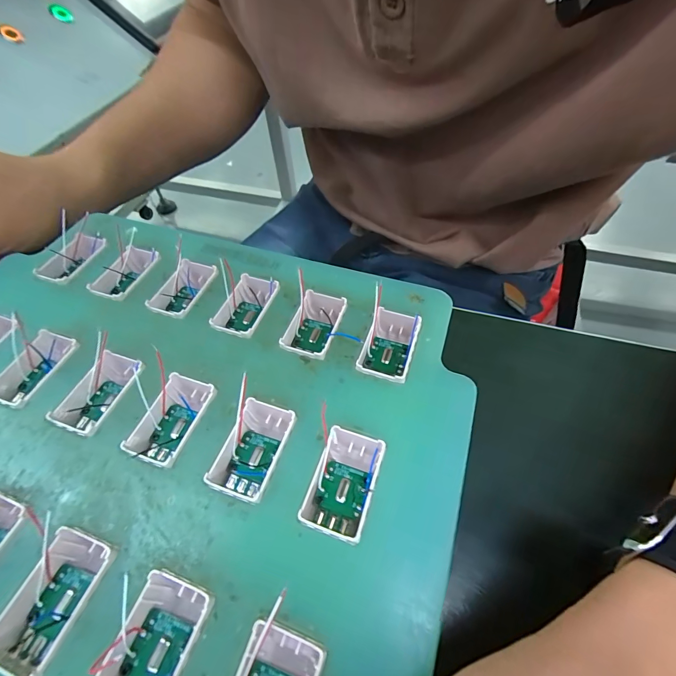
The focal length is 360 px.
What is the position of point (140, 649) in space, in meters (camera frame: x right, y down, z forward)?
(-0.053, 0.083, 0.096)

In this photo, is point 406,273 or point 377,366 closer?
point 377,366

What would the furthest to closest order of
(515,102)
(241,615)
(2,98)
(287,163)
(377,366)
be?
(287,163) → (2,98) → (515,102) → (377,366) → (241,615)

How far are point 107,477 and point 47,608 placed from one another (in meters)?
0.04

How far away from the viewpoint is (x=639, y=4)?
6.22 inches

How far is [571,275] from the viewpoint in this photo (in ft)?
1.57

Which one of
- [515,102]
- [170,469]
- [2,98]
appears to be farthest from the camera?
[2,98]

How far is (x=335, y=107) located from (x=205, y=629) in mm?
287

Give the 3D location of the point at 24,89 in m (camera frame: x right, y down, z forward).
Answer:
(-0.334, -0.265, 0.386)

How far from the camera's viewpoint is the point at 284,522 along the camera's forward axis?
4.22 inches

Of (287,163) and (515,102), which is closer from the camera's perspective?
(515,102)

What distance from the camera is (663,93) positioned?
15.4 cm

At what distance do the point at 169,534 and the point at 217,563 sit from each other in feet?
0.06

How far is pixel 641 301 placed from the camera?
5.671ft

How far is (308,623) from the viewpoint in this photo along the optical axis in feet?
0.30

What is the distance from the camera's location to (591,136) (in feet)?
0.61

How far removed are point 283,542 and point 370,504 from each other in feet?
0.09

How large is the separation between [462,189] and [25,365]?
0.28 meters

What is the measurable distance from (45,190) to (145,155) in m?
0.08

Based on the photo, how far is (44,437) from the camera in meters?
0.12

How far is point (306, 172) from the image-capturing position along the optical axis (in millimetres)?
1163

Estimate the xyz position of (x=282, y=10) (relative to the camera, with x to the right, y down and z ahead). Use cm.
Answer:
(-3.4, -20.1, 22.3)

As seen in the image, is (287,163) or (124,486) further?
(287,163)
